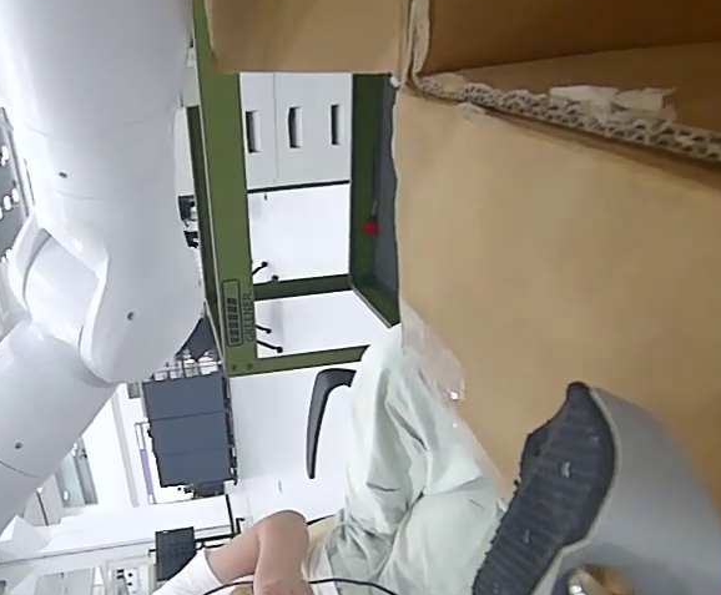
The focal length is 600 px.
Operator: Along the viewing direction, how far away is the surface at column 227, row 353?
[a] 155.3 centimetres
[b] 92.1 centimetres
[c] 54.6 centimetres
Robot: b
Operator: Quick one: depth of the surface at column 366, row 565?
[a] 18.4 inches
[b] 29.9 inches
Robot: b
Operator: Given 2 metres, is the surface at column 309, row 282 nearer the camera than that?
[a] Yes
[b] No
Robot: a
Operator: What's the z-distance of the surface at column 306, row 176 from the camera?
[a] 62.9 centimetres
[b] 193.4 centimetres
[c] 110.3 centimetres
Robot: b
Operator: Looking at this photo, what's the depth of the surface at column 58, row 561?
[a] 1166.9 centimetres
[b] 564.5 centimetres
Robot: b
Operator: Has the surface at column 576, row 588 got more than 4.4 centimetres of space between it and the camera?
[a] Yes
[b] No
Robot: a
